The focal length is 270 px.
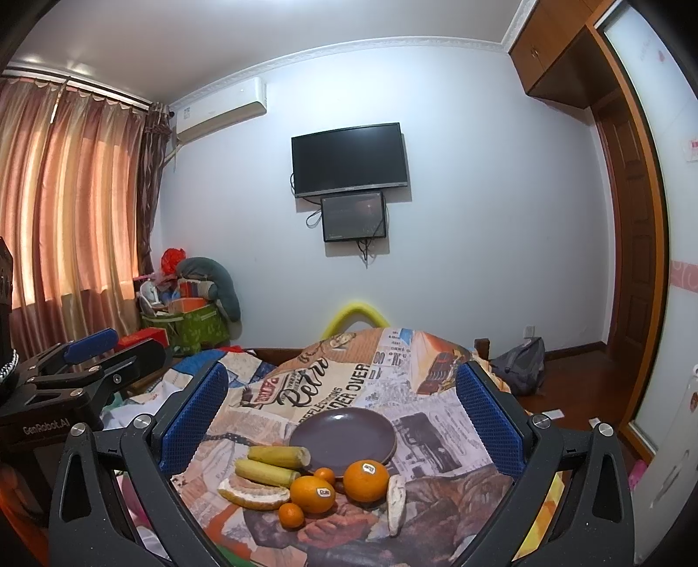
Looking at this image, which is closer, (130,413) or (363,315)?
(130,413)

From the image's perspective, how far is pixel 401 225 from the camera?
163.2cm

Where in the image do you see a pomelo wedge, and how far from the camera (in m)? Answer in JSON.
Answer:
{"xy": [253, 493], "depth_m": 0.290}

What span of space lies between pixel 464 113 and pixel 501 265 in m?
1.070

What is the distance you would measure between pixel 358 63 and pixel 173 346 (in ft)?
7.950

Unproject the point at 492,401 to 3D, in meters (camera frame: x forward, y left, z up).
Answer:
(0.081, -0.055, -0.041)

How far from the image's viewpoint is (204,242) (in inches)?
75.13

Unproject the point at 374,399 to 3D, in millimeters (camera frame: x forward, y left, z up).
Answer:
(615, -80, -267)

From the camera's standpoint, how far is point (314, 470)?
36.4cm

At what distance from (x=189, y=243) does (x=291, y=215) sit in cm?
92.2

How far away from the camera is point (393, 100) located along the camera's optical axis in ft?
4.869

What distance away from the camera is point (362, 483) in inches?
11.55

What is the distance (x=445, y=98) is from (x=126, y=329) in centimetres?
273.4

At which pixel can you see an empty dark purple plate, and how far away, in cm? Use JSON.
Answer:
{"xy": [343, 434], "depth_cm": 46.4}

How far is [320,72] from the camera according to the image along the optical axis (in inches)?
60.03

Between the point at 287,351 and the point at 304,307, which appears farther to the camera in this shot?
the point at 304,307

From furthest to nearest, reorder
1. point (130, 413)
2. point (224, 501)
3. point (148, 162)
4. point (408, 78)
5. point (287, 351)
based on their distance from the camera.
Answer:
1. point (148, 162)
2. point (408, 78)
3. point (287, 351)
4. point (130, 413)
5. point (224, 501)

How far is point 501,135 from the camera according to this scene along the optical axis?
1.384 meters

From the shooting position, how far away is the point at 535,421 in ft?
0.210
